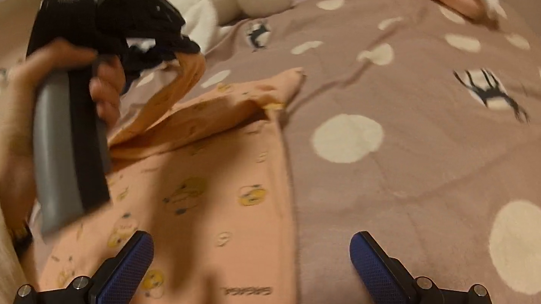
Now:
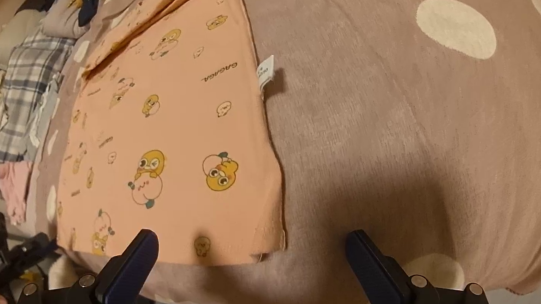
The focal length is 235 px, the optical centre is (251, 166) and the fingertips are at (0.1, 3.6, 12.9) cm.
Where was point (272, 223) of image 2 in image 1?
out of view
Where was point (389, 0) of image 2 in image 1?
[467, 213]
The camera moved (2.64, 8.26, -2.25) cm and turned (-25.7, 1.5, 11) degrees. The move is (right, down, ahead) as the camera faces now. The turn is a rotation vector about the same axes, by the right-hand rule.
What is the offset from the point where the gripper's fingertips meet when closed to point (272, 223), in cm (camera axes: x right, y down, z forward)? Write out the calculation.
Same point in image 1: out of view, so can't triangulate
Estimated depth ≈ 11.1 cm
Right of the camera = (x − centre x) × depth ÷ focal length = (272 − 251) × 11.1 ÷ 235 = 1.0 cm
Down from the camera = (y − centre y) × depth ÷ focal length = (223 − 166) × 11.1 ÷ 235 = 2.7 cm
Offset = (right, down, depth) − fingertips = (1.0, 2.7, 11.1) − (0.1, 3.6, 12.9) = (0.9, -0.9, -1.8) cm
Would the fingertips close on that exact spot? maybe
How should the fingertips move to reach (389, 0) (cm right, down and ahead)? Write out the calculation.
Same point in image 1: (467, 213)
Lens distortion: too large to triangulate
Estimated depth ≈ 11.9 cm
Right of the camera ≈ 10.2 cm
Down from the camera ≈ -12.3 cm
Offset = (right, down, depth) − fingertips = (10.2, -12.3, 11.9) − (0.1, 3.6, 12.9) = (10.1, -15.9, -1.0) cm
Would the fingertips close on that exact spot? no
